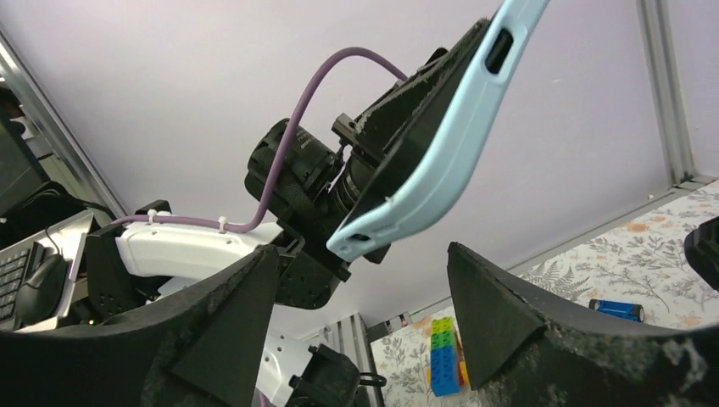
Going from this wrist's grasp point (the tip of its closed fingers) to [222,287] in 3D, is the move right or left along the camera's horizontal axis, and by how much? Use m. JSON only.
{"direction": "left", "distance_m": 0.037}

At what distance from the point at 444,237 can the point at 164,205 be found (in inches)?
20.20

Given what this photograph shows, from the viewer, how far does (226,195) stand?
2.210 ft

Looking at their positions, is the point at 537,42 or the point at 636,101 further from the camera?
the point at 636,101

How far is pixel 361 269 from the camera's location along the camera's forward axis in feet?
2.442

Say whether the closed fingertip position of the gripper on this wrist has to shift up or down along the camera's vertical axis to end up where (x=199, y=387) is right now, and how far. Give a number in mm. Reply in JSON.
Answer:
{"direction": "down", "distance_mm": 21}

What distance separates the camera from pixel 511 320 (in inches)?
3.25

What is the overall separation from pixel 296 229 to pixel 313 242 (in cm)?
1.8

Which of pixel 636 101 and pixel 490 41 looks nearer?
pixel 490 41

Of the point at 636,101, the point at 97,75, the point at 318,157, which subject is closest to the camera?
the point at 318,157

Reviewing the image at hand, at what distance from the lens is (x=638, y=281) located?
531 millimetres

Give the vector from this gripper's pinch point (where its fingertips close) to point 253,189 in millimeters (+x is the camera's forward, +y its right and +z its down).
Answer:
(161, -91, -34)

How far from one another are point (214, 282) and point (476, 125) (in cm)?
8.1

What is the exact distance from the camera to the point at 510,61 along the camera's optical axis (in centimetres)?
9.6

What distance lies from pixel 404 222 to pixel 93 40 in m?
0.721

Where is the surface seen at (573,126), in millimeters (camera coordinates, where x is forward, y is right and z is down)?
(711, 411, -158)

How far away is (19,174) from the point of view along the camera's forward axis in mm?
505

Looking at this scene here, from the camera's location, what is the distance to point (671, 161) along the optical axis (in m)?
0.745

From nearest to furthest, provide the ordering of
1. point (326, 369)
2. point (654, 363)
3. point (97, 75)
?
point (654, 363)
point (326, 369)
point (97, 75)

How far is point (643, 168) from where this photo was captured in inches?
29.57

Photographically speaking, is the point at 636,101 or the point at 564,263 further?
the point at 636,101

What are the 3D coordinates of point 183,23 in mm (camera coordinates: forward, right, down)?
(592, -292, -300)

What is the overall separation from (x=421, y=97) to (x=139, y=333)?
152 millimetres

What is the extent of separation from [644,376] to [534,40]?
2.440 ft

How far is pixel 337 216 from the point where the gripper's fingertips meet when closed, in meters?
0.136

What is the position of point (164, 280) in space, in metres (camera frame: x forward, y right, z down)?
(0.411, -0.224, 0.082)

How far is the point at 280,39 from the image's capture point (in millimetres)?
614
